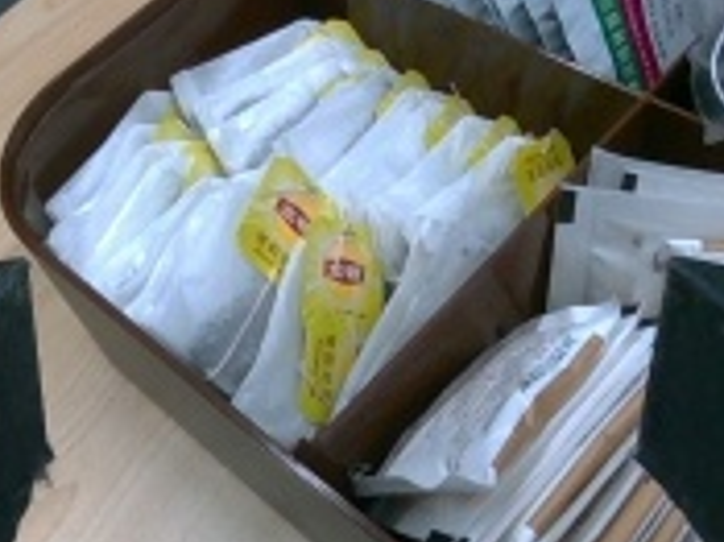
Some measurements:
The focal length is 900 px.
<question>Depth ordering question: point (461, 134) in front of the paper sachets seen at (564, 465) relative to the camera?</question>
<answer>nope</answer>
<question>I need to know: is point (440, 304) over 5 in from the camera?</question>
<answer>yep</answer>
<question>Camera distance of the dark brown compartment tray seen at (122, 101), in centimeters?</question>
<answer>about 26.3 cm</answer>
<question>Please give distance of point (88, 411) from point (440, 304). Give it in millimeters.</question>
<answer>about 115 mm</answer>
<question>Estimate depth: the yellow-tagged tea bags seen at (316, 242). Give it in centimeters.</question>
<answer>about 22.7 cm</answer>
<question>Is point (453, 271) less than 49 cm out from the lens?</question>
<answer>yep</answer>
